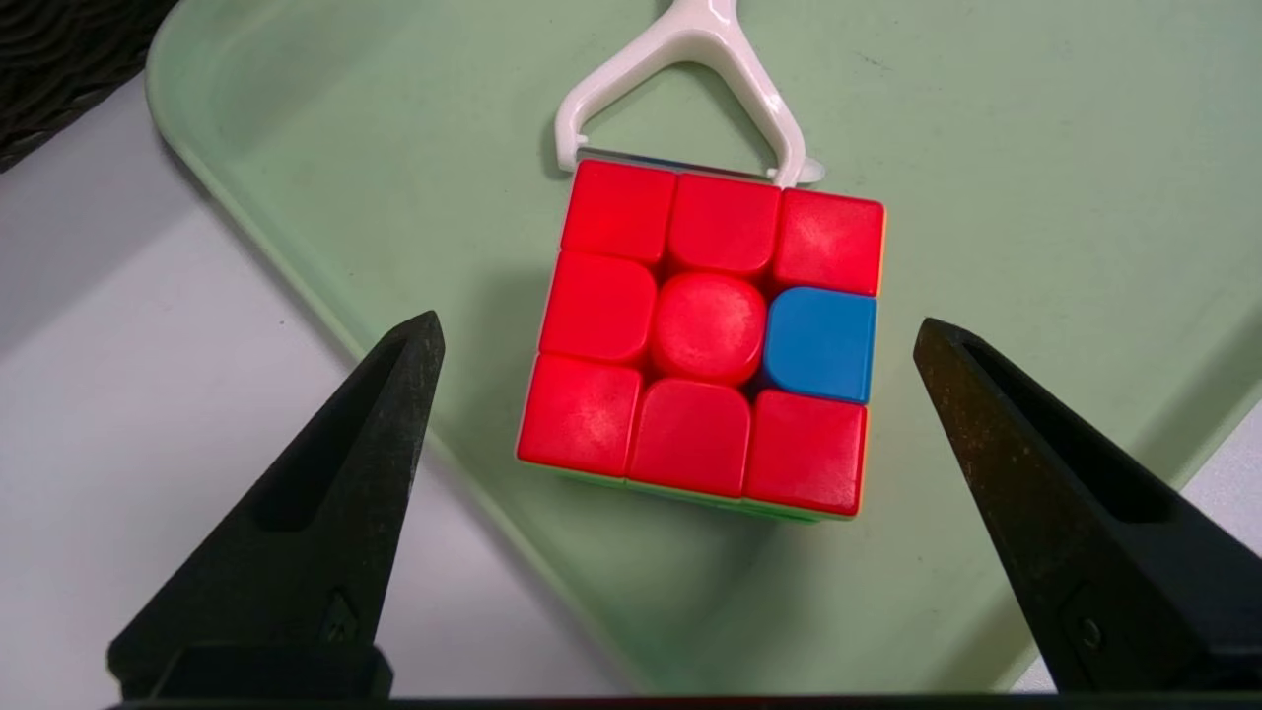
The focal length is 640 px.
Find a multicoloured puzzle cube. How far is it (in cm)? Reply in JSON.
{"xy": [704, 340], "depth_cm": 10.4}
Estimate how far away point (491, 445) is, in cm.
15.8
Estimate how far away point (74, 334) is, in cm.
17.0
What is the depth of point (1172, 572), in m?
0.068
